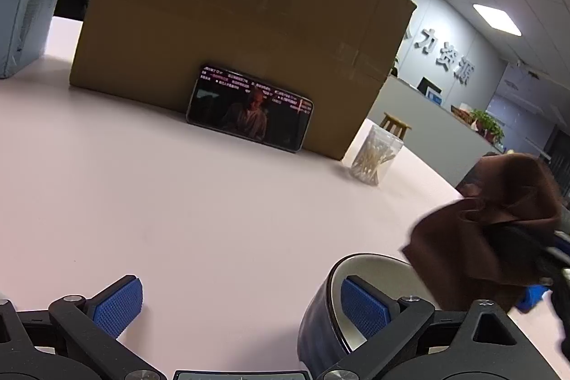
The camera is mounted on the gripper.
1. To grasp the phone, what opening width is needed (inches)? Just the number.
2.9
